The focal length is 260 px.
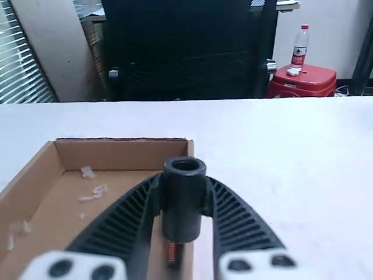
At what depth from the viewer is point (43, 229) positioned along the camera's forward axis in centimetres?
24.6

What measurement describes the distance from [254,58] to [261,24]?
0.099m

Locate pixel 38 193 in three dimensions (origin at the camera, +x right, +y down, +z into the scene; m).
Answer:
(-0.155, 0.054, 0.270)

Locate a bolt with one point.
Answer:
(172, 254)

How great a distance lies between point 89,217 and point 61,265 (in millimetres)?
197

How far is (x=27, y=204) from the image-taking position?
255 mm

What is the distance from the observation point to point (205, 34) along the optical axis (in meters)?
0.765

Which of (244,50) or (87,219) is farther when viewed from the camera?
(244,50)

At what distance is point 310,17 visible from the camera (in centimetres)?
178.6

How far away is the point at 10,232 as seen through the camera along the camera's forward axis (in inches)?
9.02

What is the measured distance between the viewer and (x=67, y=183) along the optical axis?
0.301 meters

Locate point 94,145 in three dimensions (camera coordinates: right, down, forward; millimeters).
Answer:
(-112, 5, 311)

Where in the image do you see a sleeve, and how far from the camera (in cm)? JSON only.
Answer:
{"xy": [182, 213], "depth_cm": 12.4}

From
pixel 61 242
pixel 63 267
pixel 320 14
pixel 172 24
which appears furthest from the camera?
pixel 320 14

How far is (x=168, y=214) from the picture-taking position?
5.01 inches

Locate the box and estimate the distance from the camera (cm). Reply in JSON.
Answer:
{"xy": [123, 154], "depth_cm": 31.3}

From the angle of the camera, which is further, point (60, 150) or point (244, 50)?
point (244, 50)

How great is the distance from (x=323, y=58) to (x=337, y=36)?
166 mm

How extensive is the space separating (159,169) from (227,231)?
0.774ft

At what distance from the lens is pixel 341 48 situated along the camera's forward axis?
190.0cm
